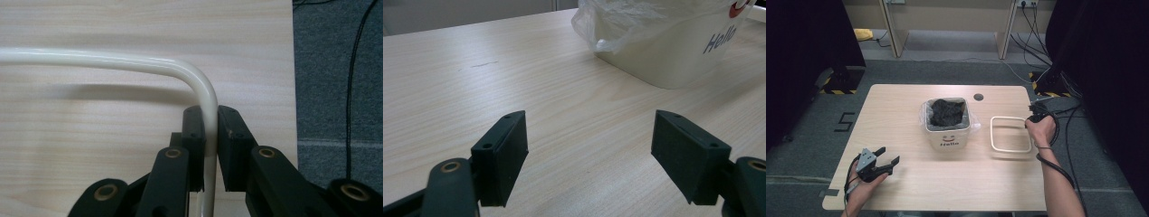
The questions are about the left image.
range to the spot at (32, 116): 16.5 centimetres
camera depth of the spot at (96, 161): 15.7 centimetres
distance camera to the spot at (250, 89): 15.4 centimetres
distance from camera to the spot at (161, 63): 10.7 centimetres
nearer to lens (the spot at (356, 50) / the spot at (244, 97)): the spot at (244, 97)
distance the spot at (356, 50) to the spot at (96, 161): 100.7 centimetres
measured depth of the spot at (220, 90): 15.6 centimetres
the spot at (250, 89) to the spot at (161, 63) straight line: 7.9 centimetres
